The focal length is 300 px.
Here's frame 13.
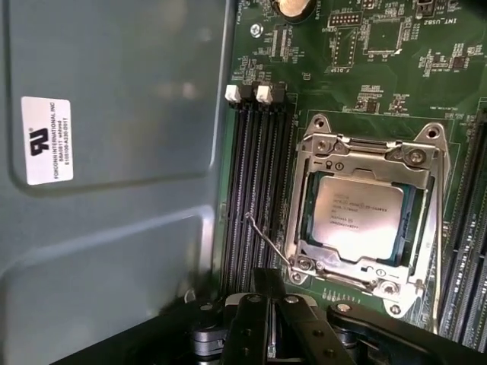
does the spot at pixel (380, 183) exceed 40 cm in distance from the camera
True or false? False
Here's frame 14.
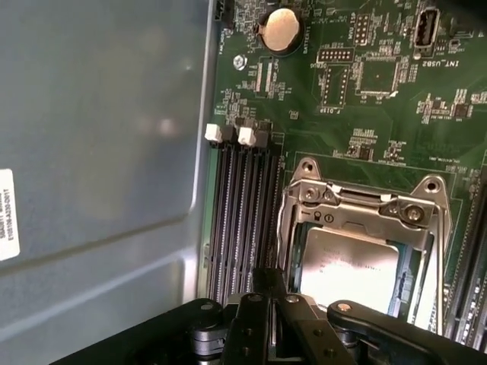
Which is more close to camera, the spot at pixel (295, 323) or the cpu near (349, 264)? spot at pixel (295, 323)
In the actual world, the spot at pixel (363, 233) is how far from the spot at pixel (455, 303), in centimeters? 4.7
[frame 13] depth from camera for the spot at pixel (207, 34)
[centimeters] 17.1
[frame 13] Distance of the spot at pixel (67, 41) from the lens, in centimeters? 10.6
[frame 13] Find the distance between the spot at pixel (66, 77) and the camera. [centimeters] 10.8
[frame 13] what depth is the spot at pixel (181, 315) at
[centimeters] 10.4
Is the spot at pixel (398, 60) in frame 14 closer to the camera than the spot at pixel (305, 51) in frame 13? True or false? True
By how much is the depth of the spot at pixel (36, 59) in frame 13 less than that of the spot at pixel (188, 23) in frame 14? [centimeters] 5.5
